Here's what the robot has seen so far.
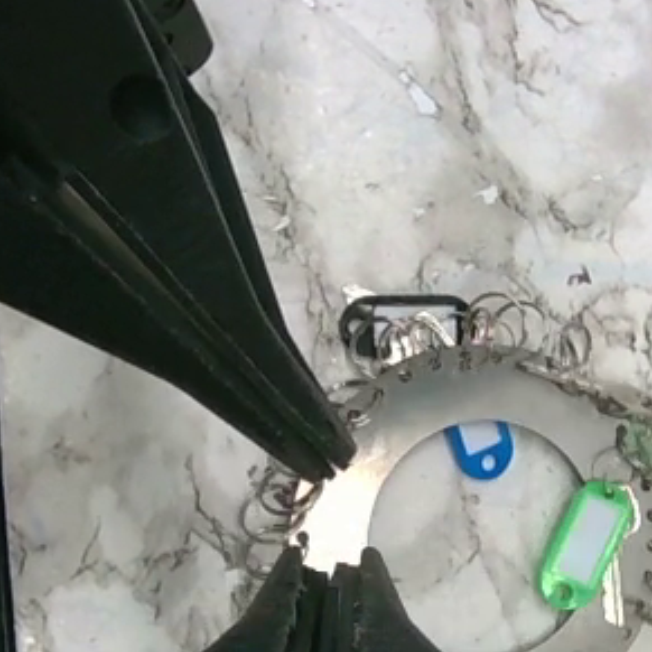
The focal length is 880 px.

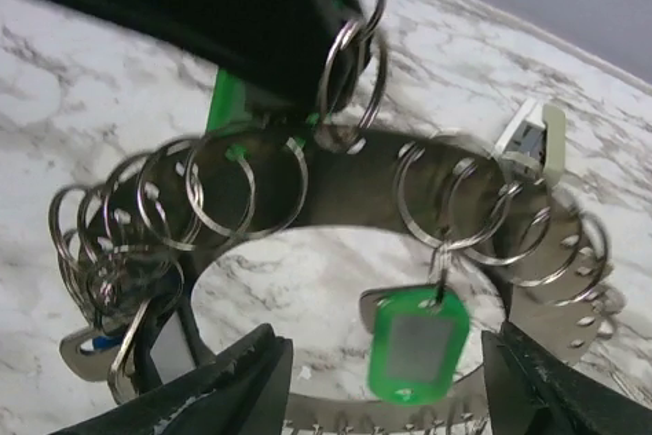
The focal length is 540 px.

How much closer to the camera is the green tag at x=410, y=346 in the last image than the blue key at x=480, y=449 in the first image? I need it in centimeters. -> 19.2
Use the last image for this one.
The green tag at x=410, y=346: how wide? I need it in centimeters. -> 2.2
